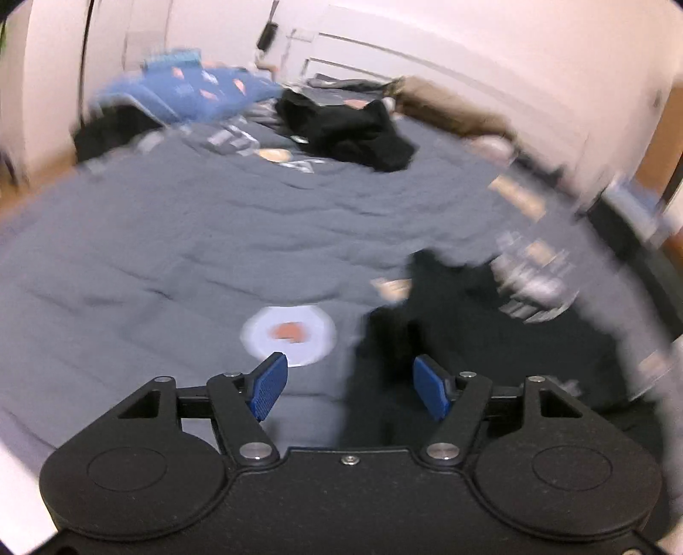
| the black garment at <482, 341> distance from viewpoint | 12.5 inches |
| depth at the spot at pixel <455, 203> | 24.2 inches |
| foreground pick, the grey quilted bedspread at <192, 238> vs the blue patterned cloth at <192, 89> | the grey quilted bedspread |
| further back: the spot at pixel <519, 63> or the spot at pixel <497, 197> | the spot at pixel <519, 63> |
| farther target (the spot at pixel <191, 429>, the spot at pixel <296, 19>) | the spot at pixel <296, 19> |
